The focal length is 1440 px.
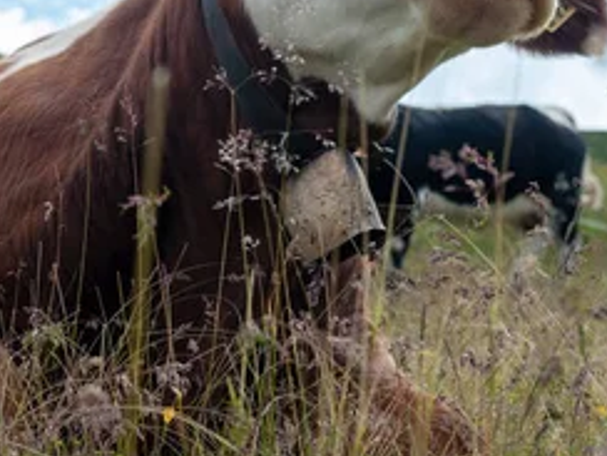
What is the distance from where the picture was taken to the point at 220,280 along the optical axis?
3596 millimetres

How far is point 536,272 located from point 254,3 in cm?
114

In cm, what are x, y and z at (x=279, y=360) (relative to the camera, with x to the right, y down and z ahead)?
(-6, 34, 374)

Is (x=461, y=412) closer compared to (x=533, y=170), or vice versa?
(x=461, y=412)

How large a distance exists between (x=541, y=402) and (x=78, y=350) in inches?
50.6

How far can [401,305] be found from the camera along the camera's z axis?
503 cm

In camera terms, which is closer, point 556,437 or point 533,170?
point 556,437

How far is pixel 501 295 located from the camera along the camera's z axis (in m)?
3.88

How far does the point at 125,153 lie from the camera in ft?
12.2

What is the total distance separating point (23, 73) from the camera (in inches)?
170

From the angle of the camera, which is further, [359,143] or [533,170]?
[533,170]

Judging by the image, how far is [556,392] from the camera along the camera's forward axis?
3499 millimetres

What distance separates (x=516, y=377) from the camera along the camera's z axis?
357 centimetres

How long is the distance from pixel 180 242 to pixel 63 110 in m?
0.50

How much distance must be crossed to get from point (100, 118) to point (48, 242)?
0.36 m

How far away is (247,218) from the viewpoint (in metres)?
3.77

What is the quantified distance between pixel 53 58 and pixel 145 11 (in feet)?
1.13

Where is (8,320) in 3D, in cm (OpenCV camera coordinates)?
(-76, 24, 372)

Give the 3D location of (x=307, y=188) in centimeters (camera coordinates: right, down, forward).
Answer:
(1, -10, 375)

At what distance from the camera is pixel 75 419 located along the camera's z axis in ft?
10.4

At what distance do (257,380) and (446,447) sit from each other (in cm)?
47
